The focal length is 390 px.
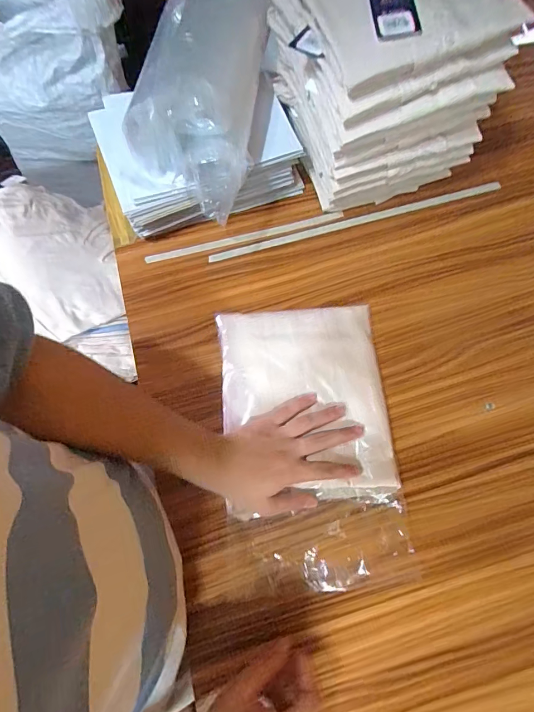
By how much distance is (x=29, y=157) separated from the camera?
120.8cm

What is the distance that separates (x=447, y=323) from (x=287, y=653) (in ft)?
1.471

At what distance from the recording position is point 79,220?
0.879 m

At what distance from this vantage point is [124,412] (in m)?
0.409

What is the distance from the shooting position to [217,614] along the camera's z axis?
0.440 meters

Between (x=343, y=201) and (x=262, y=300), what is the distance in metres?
0.203

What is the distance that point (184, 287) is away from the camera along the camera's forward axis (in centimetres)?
58.1

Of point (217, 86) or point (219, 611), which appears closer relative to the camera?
point (219, 611)

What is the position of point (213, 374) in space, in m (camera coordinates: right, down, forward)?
(-0.074, 0.026, 0.534)

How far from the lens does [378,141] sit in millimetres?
478

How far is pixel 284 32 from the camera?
0.555 meters

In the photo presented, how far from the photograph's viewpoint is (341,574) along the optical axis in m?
0.445

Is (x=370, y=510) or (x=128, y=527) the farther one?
(x=370, y=510)

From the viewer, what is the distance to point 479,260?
58.2cm

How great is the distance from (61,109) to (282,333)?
1051 mm

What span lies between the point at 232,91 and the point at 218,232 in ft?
0.610

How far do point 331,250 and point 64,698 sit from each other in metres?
0.559

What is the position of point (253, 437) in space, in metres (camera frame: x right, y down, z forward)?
(-0.016, 0.096, 0.455)

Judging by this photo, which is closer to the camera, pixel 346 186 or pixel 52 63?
pixel 346 186

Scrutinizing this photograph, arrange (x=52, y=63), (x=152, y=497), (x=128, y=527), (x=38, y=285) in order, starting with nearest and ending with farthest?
(x=128, y=527) < (x=152, y=497) < (x=38, y=285) < (x=52, y=63)

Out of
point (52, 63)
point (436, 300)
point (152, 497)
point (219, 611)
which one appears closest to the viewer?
point (152, 497)

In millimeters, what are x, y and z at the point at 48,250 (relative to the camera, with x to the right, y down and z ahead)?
(-455, -220, 804)

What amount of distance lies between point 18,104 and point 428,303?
118.5 cm
